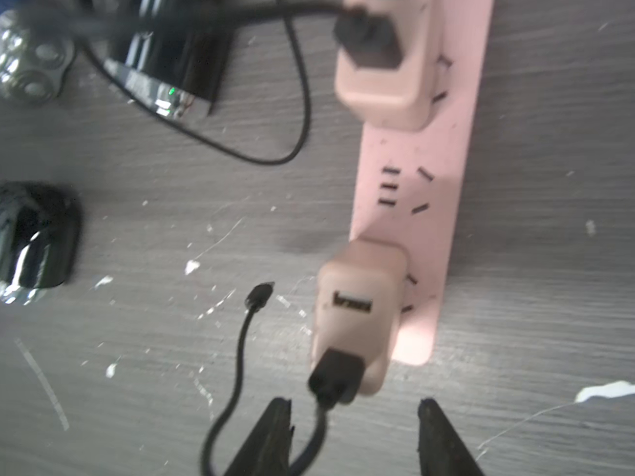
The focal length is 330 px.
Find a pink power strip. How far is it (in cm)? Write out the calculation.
Position in the image: (412, 166)
Edges: (363, 133), (468, 149)
Apparent size = sqrt((468 - 363)^2 + (149 - 133)^2) = 106 px
Physical size ≈ 4.3 cm
Depth = focal length * physical size / apparent size = 330 * 4.3 / 106 = 13.4 cm
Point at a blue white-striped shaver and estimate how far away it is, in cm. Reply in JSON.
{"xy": [21, 64], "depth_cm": 19.0}
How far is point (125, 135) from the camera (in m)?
0.212
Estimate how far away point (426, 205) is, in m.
0.133
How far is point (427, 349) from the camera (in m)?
0.139
